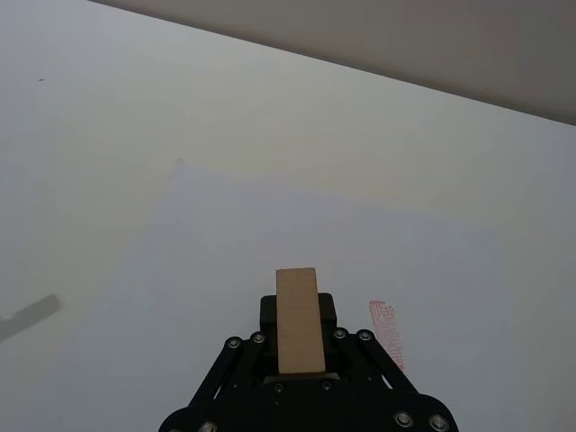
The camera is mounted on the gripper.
- What is the distance between the camera and the wooden stamp near (300,319)?
- about 164 millimetres
- I want to know how far pixel (301,141) is from the camera.
- about 307 millimetres
- How far away from the viewer does pixel (517,116) sit?
- about 331 millimetres
- Distance, pixel (301,141) to the wooden stamp near (300,319)?
- about 181 millimetres
- In this picture, how far from the camera is pixel (531,364)?
- about 230 millimetres
